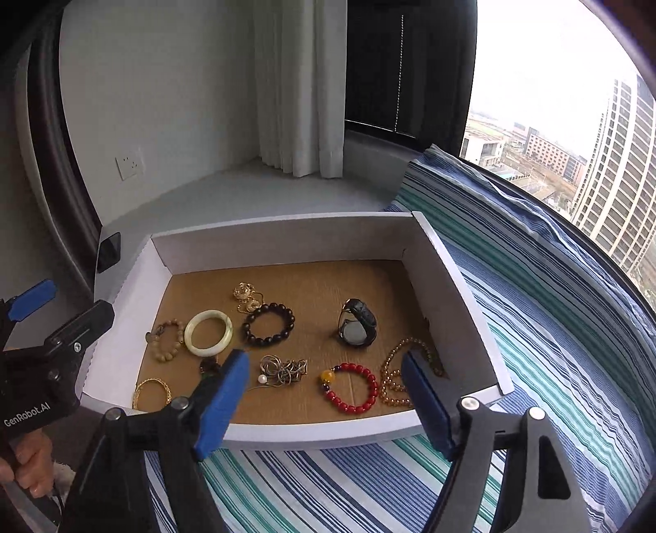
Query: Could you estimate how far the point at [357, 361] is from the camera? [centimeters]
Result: approx. 31.6 centimeters
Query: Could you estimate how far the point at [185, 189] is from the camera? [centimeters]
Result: approx. 71.2 centimeters
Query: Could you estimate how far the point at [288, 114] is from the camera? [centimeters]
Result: approx. 58.1 centimeters
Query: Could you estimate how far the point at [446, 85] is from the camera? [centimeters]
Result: approx. 43.2 centimeters
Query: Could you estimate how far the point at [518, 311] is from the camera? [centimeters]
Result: approx. 36.5 centimeters
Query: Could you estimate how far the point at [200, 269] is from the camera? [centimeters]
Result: approx. 42.6 centimeters
